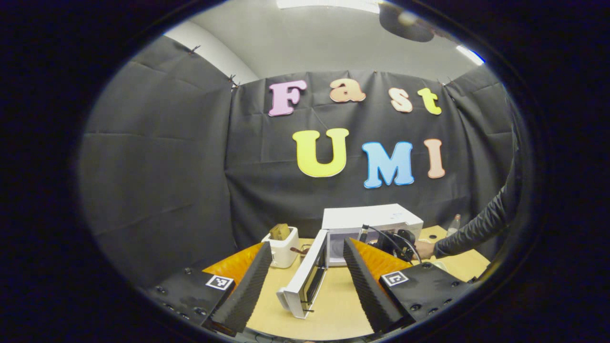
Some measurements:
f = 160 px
Question: Any idea how far pixel x=386, y=129 is from pixel x=343, y=90?
a) 268 millimeters
b) 442 millimeters
Answer: b) 442 millimeters

Question: Any idea how far pixel x=263, y=128 is from pixel x=259, y=206?
a) 594 millimeters
b) 105 millimeters
c) 187 millimeters
d) 333 millimeters
Answer: a) 594 millimeters

Question: Any idea how far pixel x=352, y=129 is from pixel x=213, y=251?
a) 1257 millimeters
b) 2080 millimeters
Answer: a) 1257 millimeters

